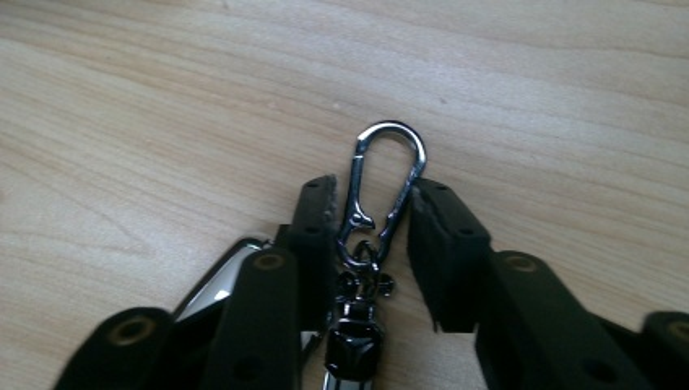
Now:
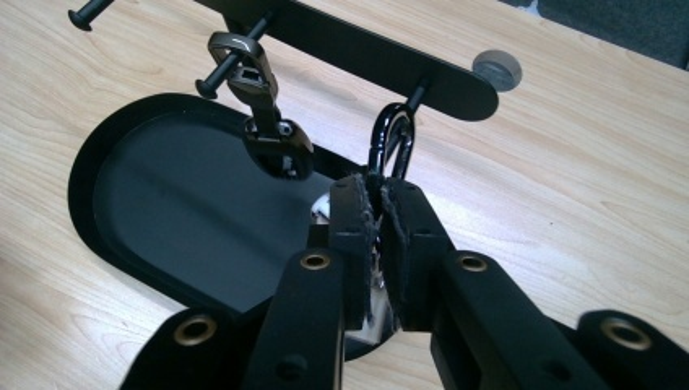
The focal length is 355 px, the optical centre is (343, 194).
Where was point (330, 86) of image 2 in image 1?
out of view
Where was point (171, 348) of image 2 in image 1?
on the gripper
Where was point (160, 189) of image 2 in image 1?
out of view
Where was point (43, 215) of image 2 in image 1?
out of view
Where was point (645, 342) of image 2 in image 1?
on the gripper
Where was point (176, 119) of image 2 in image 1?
out of view
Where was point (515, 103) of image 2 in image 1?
out of view
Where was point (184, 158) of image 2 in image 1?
out of view
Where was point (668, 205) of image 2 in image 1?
out of view
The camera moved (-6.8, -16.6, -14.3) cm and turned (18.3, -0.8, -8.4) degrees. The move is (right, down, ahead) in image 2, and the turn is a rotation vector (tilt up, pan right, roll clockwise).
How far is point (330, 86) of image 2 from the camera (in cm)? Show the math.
Same point in image 1: out of view, so can't triangulate
Depth by eye ≈ 34.4 cm
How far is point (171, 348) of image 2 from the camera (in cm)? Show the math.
Same point in image 1: it moves with the camera, so can't triangulate
Depth by eye ≈ 5.4 cm
